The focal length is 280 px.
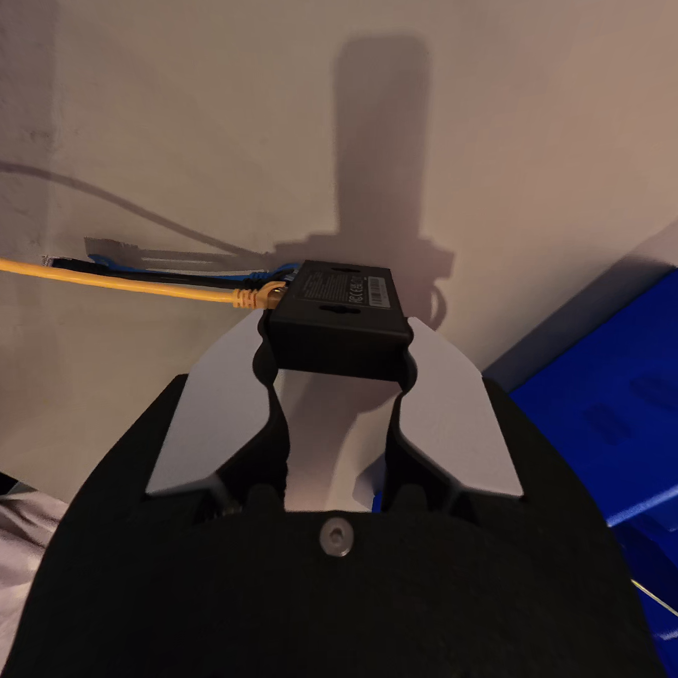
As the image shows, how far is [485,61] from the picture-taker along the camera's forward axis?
13.8cm

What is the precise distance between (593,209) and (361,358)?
6.20 inches

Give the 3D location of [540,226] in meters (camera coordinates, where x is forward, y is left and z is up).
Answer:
(0.161, -0.114, 0.064)

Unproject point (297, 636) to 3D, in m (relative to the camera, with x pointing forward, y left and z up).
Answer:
(0.039, 0.006, -0.040)

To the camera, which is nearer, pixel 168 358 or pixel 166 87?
pixel 166 87

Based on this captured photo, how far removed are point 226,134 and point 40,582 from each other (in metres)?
0.20

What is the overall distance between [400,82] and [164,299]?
0.658 feet

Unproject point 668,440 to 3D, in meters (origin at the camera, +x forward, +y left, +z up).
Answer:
(0.108, -0.125, -0.038)

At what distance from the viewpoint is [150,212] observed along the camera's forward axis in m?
0.19

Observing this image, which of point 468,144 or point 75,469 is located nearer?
point 468,144

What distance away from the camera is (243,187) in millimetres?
174

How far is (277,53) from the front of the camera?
5.76 inches

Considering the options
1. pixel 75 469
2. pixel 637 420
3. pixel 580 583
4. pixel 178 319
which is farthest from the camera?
pixel 75 469

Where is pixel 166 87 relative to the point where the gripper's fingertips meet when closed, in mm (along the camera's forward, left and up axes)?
(16, 95, 130)

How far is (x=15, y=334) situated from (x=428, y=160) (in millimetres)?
346

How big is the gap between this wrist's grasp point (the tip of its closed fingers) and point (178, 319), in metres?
0.14

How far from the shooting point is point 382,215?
17.0 centimetres

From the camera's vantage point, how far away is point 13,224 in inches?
7.93

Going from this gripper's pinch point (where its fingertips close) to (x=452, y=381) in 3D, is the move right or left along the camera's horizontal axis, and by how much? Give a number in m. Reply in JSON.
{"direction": "right", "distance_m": 0.036}

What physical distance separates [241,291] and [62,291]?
178mm

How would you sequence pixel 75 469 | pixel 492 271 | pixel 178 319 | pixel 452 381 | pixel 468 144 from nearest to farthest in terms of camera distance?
pixel 452 381
pixel 468 144
pixel 492 271
pixel 178 319
pixel 75 469

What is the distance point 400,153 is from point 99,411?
32.4 centimetres

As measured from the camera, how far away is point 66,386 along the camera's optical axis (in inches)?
10.08

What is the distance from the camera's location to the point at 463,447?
0.224 feet

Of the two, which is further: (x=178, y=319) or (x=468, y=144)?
(x=178, y=319)

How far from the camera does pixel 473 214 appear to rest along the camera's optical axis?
16.4 cm

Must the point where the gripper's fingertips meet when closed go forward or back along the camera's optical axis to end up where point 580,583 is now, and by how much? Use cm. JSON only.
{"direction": "back", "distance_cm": 9.6}
